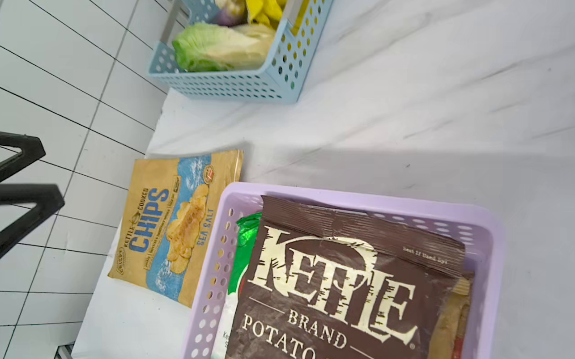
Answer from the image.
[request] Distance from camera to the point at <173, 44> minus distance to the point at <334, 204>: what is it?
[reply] 20.4 centimeters
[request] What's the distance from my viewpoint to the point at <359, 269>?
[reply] 22.7 centimeters
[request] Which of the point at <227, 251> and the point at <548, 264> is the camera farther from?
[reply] the point at <227, 251>
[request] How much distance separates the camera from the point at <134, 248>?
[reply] 48.6 centimeters
